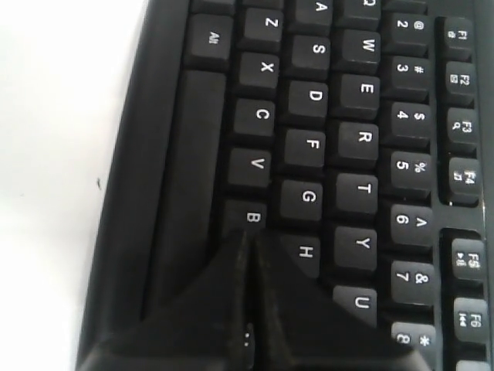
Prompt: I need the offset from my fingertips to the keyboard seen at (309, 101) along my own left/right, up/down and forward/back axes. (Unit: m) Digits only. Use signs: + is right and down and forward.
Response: (0.022, -0.048, 0.041)

